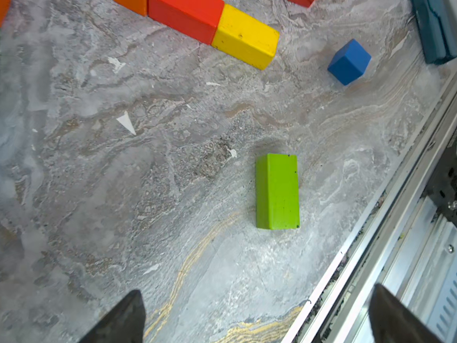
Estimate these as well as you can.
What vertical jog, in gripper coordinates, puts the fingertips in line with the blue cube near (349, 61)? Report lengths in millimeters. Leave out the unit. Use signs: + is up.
38
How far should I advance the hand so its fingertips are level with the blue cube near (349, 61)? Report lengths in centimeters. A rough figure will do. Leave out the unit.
23
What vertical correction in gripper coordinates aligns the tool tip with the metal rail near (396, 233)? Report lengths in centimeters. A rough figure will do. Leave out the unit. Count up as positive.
-13
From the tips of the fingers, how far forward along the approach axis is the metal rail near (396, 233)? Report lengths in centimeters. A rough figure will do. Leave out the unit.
16
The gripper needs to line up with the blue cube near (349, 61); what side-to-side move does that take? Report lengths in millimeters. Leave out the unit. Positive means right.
100
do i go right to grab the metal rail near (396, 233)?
Yes.
